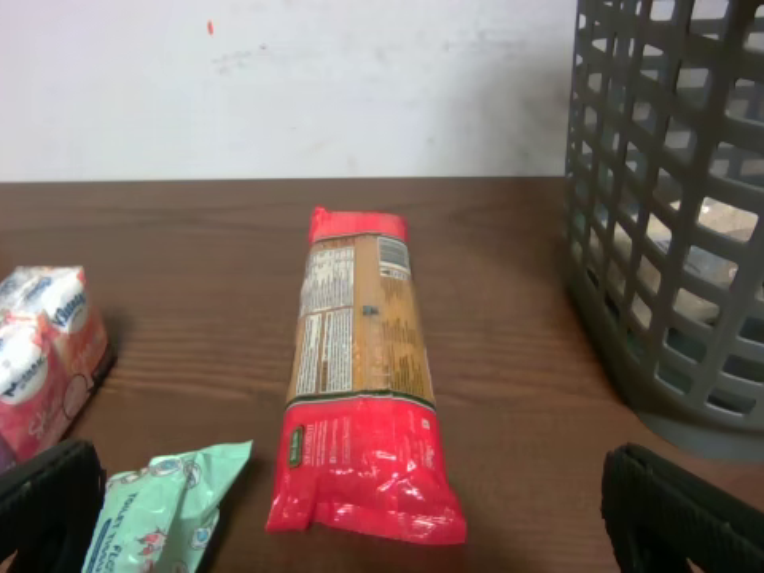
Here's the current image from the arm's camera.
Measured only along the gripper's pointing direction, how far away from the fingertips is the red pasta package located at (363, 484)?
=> approximately 10.7 cm
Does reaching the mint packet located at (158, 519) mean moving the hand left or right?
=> left
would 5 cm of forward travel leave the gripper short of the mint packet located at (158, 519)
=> yes
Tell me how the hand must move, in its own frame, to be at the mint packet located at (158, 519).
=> 7.8 cm to the left; 10.6 cm down; 7.6 cm forward
